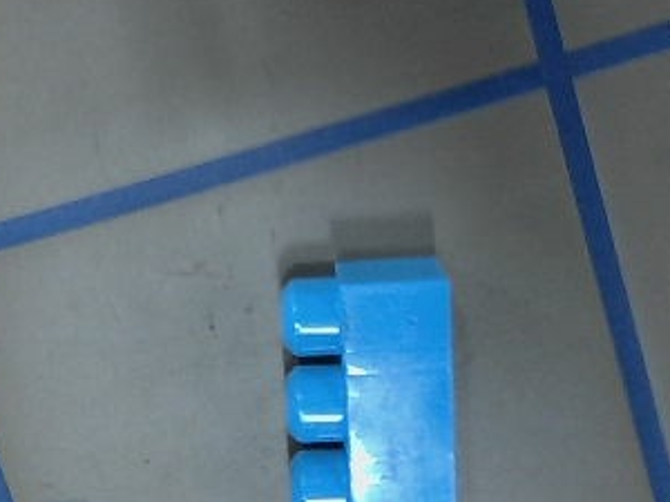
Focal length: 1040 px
How far back from the lens is the spot at (199, 134) in cm?
That's 36.7 cm.

Find the real distance, not the image one, between the spot at (467, 190) and the spot at (168, 353). (Unit: cm)
roughly 12.5 cm

What distance is the spot at (168, 353) from the camera at in cm?
About 38.7 cm.

